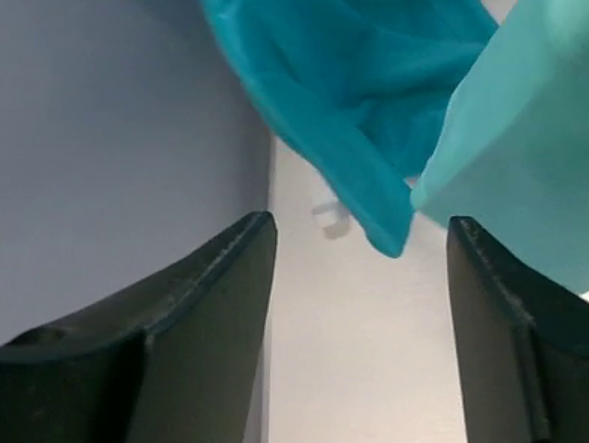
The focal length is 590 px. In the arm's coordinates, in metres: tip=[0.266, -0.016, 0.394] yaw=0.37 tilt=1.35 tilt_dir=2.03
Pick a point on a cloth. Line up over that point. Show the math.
Cloth: at (349, 34)
Spot straight below the gripper: (544, 374)
Gap right in the picture ≈ -0.140 m
Gap up in the picture ≈ 0.306 m
Picture right, in the arm's axes = (cos(yaw), sin(yaw)) = (cos(0.37), sin(0.37)) = (0.932, 0.362)
Picture up, in the arm's axes = (-sin(yaw), cos(yaw)) = (-0.362, 0.932)
Move = gap right × picture right + gap up × picture up = -0.140 × (0.932, 0.362) + 0.306 × (-0.362, 0.932) = (-0.241, 0.235) m
New position = tip + move = (0.266, -0.016) + (-0.241, 0.235) = (0.025, 0.219) m
Distance to move = √((-0.241)² + 0.235²) = 0.337 m
Lined up to begin with (within 0.02 m)? 0.337 ≥ 0.02, so no
